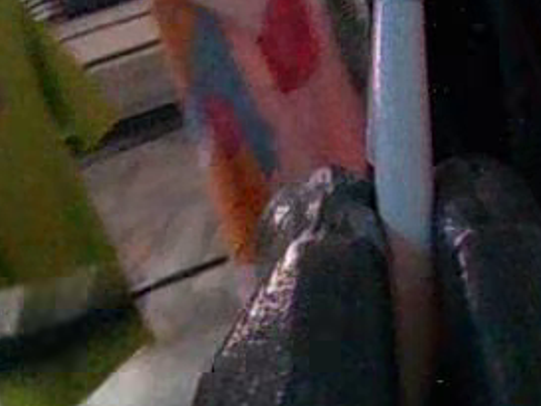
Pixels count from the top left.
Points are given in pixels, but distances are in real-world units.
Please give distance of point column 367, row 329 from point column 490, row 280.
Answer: 1.2 centimeters
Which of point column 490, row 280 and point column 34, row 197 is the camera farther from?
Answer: point column 34, row 197
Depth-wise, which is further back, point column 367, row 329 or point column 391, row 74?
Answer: point column 391, row 74
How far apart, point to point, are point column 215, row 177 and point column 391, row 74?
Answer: 73.0 centimeters
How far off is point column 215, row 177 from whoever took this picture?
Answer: 81.7 centimeters
